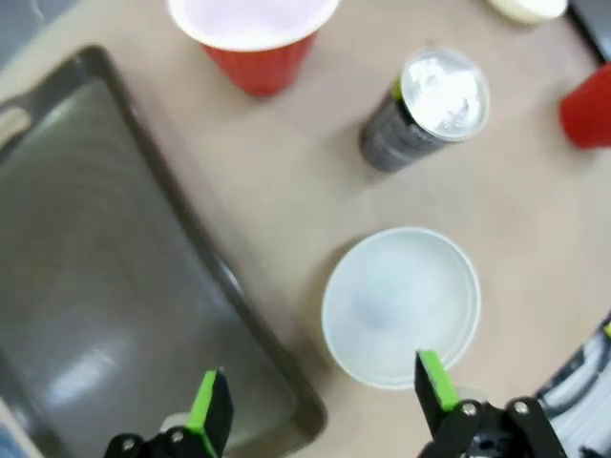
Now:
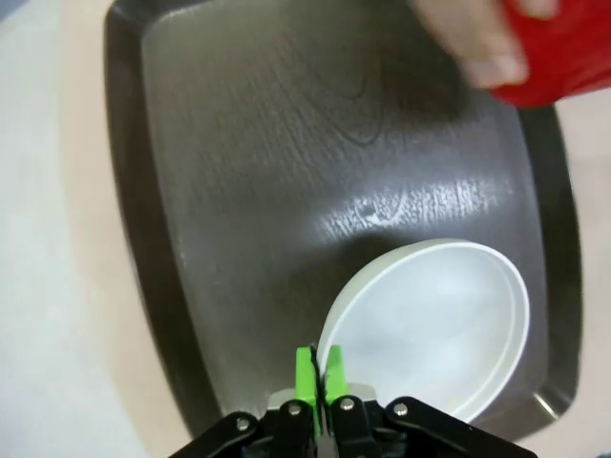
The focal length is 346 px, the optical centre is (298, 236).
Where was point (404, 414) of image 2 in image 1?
on the gripper
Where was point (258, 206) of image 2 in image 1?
[7, 324]
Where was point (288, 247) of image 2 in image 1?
[30, 345]
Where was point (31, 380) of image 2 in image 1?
out of view
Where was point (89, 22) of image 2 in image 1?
out of view
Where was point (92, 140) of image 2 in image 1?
out of view
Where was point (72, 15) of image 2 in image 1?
out of view
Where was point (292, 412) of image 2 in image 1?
on the gripper
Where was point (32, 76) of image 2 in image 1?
out of view
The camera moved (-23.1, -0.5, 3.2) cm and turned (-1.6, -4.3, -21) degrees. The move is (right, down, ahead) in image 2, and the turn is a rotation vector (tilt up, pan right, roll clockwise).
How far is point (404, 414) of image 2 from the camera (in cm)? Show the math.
Match in image 1: it moves with the camera, so can't triangulate
Depth by eye ≈ 8.5 cm
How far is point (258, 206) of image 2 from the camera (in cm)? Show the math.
Match in image 1: (7, 324)
Lens distortion: too large to triangulate
Depth by eye ≈ 21.6 cm
